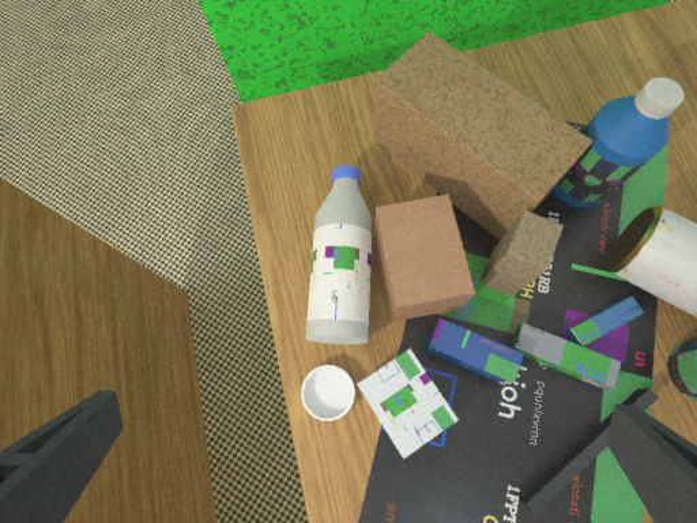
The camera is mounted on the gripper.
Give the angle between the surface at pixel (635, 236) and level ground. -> 90 degrees
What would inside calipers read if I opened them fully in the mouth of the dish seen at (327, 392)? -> 47 millimetres
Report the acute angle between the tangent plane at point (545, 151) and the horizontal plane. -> 0 degrees
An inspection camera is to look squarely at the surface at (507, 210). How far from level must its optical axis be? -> 0 degrees
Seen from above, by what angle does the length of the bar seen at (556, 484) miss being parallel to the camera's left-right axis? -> 38 degrees
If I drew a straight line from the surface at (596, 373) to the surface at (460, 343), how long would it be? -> 129 millimetres
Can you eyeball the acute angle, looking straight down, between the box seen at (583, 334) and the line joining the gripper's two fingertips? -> 28 degrees
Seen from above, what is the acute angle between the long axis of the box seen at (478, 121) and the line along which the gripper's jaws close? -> 42 degrees
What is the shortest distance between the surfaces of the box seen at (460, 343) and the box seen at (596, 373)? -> 5 millimetres
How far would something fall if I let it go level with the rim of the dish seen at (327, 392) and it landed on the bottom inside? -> 11 millimetres
